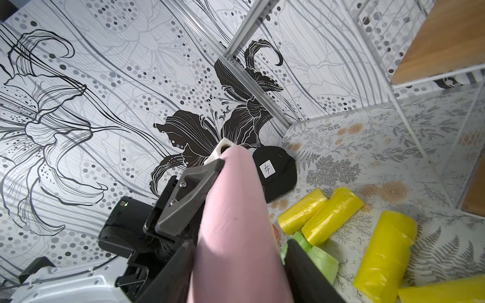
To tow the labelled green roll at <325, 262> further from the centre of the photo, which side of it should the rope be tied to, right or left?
Right
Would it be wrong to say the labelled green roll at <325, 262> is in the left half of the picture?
Yes
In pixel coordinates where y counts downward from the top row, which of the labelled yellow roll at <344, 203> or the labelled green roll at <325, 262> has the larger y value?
The labelled green roll
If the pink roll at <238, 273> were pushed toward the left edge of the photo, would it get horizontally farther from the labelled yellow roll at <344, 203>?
Yes
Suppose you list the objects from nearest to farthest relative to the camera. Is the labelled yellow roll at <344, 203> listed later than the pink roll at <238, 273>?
Yes
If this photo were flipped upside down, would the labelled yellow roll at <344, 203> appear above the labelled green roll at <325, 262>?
No
